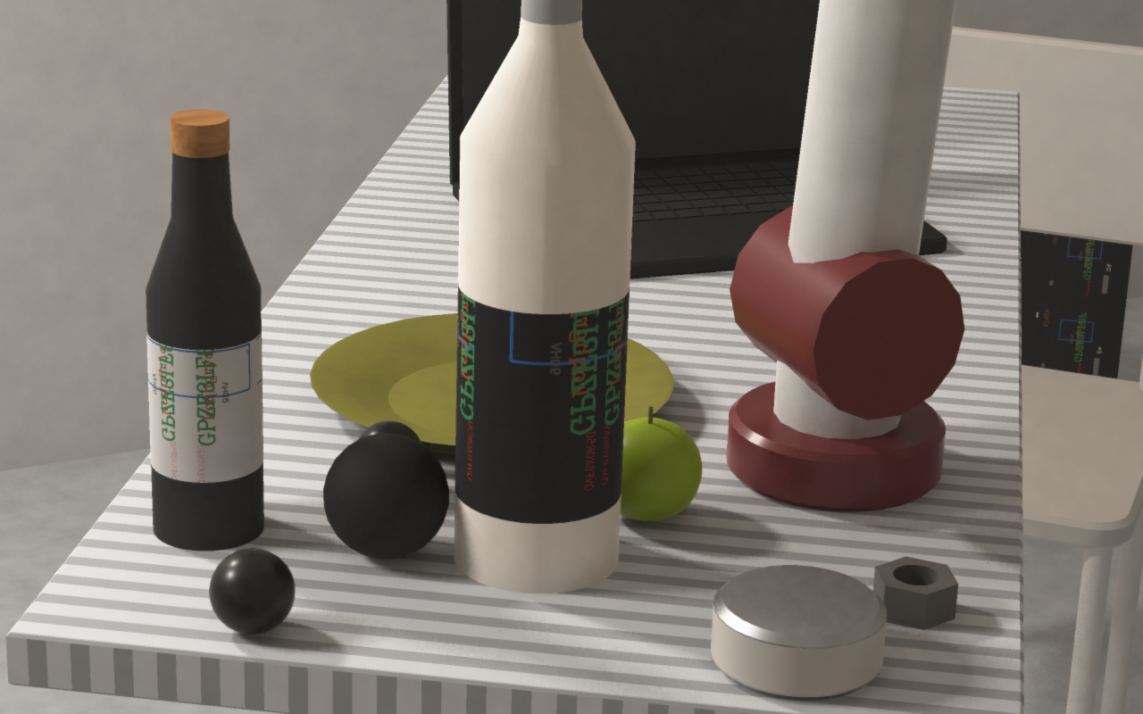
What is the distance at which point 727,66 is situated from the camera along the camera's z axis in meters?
2.015

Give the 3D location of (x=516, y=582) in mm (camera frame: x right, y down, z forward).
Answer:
(-28, 117, 1353)

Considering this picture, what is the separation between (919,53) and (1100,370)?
2.414 m

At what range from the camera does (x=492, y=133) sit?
4.203ft

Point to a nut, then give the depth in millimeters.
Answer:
(916,592), 1323 millimeters

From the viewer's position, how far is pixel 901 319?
1433mm

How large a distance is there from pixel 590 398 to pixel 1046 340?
250.0cm

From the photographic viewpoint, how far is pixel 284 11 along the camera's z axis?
3.733 meters

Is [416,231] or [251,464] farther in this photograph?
[416,231]

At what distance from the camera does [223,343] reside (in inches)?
53.12

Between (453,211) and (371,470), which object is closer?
(371,470)

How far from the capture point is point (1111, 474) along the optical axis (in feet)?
9.001

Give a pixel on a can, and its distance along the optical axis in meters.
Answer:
(798, 632), 1.246 meters

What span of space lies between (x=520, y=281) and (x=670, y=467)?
173mm

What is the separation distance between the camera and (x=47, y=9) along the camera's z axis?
3.579 meters

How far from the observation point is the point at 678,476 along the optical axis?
141.4 cm

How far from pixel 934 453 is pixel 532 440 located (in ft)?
0.893

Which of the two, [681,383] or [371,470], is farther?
[681,383]

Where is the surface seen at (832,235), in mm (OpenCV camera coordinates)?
(143, -67, 1431)
